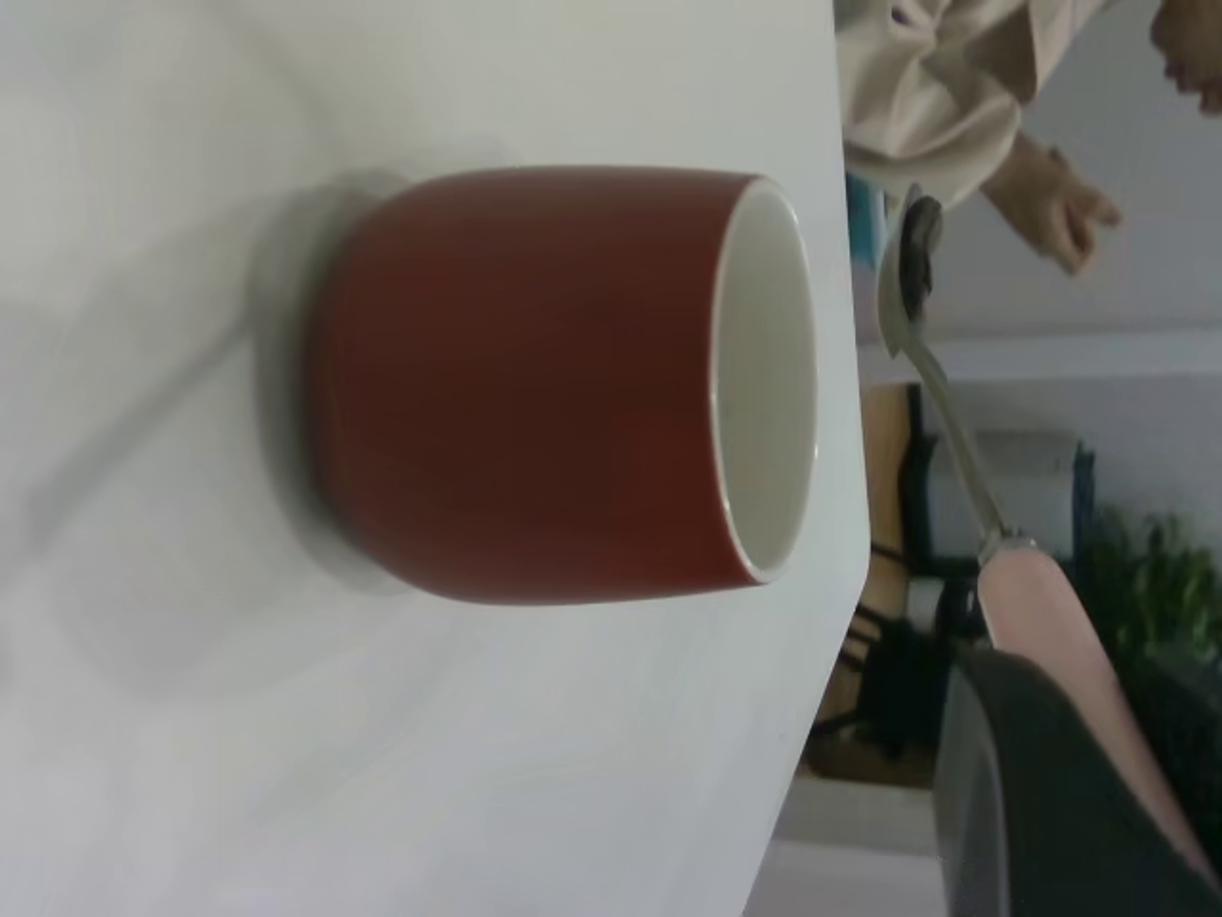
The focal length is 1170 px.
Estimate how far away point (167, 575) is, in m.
0.207
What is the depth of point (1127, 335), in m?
2.127
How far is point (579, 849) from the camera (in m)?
0.366
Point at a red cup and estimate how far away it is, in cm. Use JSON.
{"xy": [562, 358], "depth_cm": 20.8}
